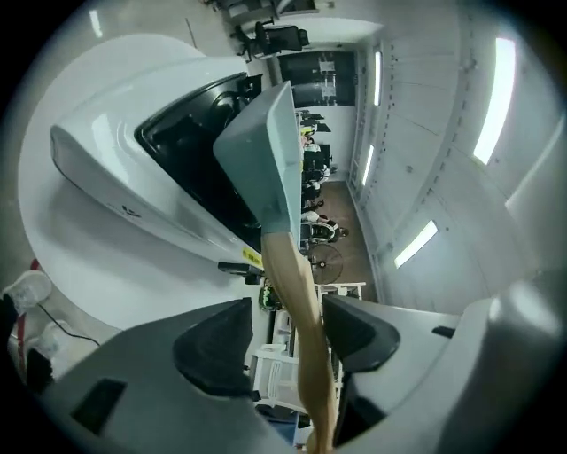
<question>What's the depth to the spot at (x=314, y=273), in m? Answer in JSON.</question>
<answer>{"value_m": 3.11}</answer>
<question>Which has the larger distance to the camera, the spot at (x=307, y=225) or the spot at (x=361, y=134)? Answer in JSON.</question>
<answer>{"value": "spot at (x=361, y=134)"}</answer>
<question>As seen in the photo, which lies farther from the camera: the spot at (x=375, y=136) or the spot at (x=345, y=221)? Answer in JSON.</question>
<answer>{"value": "spot at (x=345, y=221)"}</answer>
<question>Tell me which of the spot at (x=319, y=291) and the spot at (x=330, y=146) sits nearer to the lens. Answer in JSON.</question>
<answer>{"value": "spot at (x=319, y=291)"}</answer>
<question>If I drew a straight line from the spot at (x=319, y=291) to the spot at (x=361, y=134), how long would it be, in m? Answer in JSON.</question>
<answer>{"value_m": 4.49}</answer>
